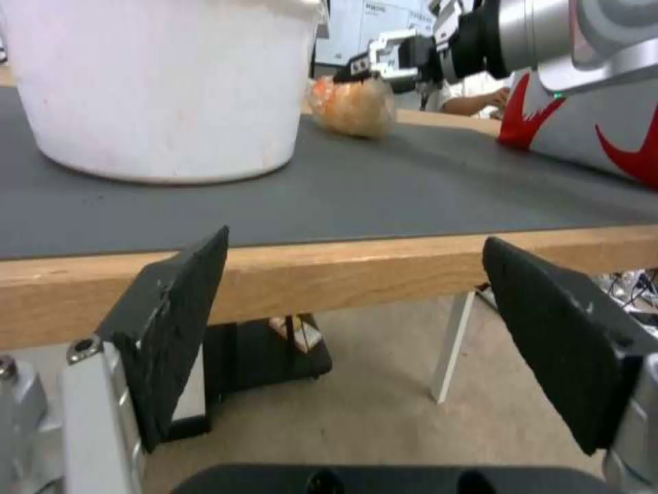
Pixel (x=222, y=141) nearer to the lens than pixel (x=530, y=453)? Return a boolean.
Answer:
True
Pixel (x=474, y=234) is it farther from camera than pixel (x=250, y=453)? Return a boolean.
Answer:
False
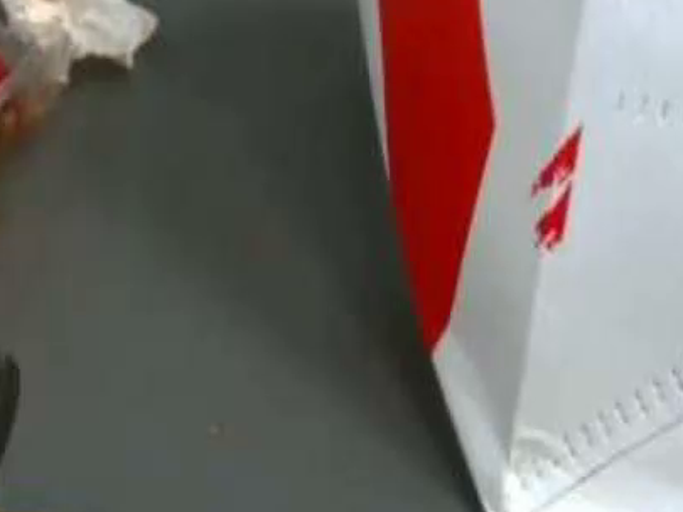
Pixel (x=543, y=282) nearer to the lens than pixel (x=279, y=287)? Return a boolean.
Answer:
True
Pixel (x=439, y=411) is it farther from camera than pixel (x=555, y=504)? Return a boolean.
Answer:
True
